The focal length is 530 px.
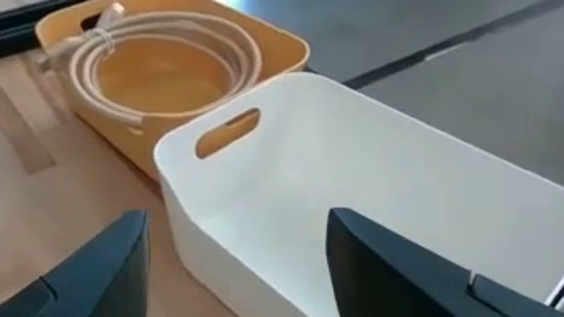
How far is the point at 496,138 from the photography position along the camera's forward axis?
6.236 ft

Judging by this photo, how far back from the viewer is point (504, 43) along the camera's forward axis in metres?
2.45

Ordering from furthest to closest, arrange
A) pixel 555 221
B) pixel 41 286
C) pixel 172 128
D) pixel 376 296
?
pixel 172 128 → pixel 555 221 → pixel 376 296 → pixel 41 286

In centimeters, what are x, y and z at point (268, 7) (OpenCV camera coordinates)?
(-7.2, -74.4, 262.1)

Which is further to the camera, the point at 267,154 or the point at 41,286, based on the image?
the point at 267,154

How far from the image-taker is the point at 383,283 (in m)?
0.09

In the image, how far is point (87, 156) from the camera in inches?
16.05

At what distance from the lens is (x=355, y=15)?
8.505ft

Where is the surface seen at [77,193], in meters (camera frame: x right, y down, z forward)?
(-0.150, 0.026, 0.374)

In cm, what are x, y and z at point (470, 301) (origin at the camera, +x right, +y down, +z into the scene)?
(2.4, 1.9, 7.5)

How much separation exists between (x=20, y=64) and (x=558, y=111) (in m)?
1.98

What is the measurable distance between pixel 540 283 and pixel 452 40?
2.31m

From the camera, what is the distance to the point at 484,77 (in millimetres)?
2203

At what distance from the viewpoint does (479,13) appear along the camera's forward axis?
2.66 m

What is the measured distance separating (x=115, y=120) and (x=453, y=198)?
21.9cm

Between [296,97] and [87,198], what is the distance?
0.17 m

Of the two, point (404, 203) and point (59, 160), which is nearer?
point (404, 203)

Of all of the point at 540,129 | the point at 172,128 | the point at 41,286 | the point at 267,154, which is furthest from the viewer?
the point at 540,129

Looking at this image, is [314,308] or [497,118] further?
[497,118]

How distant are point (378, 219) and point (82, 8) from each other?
0.30 metres

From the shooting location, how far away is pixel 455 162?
318 millimetres

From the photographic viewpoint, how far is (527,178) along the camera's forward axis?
0.966 ft

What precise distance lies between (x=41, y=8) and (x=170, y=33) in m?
0.23
